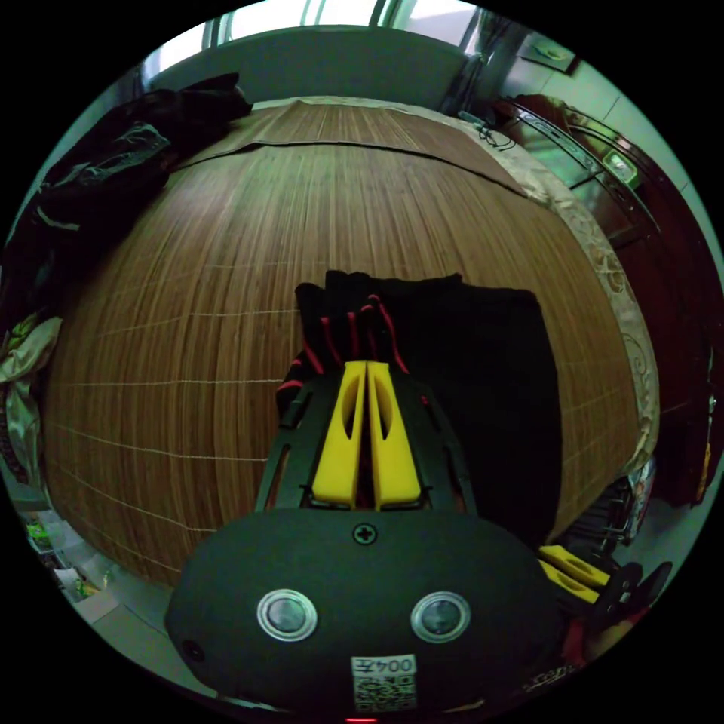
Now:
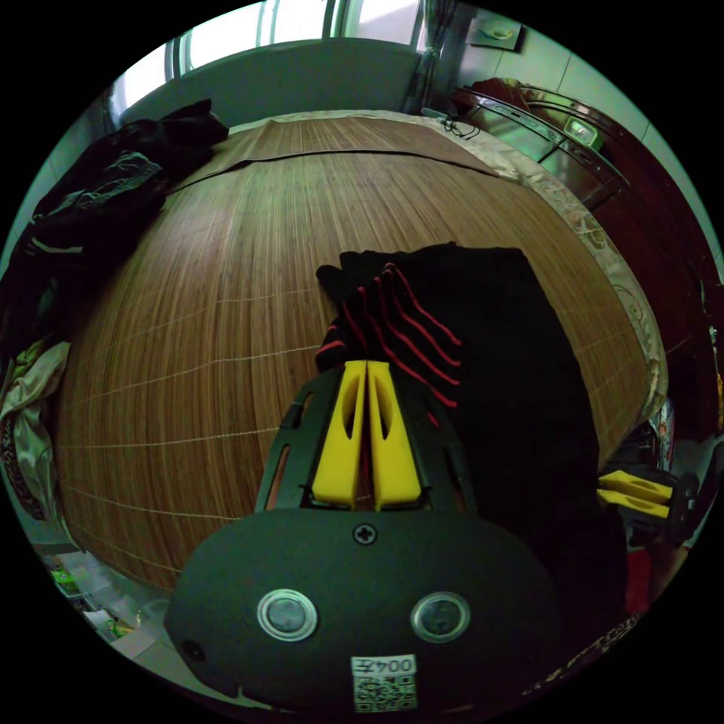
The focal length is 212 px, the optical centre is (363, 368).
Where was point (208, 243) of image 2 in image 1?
[195, 238]
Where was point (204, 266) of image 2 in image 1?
[186, 266]
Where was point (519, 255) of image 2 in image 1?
[529, 298]
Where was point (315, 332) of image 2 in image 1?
[281, 363]
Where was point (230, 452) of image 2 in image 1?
[190, 471]
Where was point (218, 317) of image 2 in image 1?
[190, 329]
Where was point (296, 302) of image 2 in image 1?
[268, 325]
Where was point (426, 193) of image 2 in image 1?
[441, 206]
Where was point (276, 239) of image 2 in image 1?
[262, 244]
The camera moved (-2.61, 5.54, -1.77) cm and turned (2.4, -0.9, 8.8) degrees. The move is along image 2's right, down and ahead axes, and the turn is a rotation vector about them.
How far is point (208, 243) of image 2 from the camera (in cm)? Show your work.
In image 1: (195, 238)
Lens distortion: too large to triangulate
Depth ≈ 25.2 cm
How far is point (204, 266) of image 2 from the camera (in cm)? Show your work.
In image 1: (186, 266)
Lens distortion: too large to triangulate
Depth ≈ 23.7 cm
